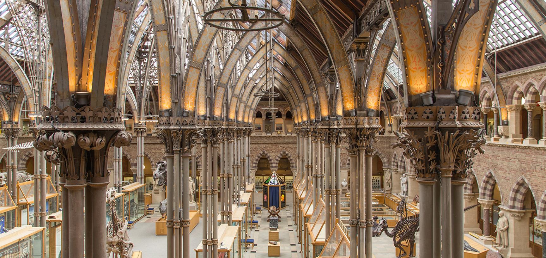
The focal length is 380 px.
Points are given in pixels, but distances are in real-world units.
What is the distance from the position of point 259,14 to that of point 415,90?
45.2ft

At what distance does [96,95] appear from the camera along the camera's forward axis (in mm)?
3848

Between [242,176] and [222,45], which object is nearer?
[222,45]

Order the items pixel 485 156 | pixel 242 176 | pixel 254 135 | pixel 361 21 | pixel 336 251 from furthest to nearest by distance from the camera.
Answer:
pixel 254 135
pixel 242 176
pixel 485 156
pixel 336 251
pixel 361 21

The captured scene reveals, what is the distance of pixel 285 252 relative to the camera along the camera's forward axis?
16.9 meters

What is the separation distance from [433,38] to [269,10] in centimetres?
173

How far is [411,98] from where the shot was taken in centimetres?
415

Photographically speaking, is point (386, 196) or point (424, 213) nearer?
point (424, 213)

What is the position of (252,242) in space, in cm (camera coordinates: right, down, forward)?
(-91, 509, 1714)

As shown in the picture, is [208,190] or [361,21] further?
[208,190]

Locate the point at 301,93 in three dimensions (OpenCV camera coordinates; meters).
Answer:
(1.53, -1.90, 20.47)

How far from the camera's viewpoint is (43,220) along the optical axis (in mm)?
14781

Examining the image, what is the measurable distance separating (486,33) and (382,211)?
20.0m

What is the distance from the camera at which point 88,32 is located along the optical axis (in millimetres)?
3820

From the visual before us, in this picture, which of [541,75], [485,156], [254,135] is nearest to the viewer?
[541,75]

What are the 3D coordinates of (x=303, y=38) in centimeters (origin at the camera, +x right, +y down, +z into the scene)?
(111, -327, 1381)

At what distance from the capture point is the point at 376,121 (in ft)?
29.4

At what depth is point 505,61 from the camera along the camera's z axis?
14.7 metres

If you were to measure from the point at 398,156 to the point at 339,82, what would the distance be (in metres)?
21.0

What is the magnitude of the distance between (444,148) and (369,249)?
18.4ft

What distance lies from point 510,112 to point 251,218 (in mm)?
13549

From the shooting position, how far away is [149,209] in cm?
2423

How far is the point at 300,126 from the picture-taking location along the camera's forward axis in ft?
83.3
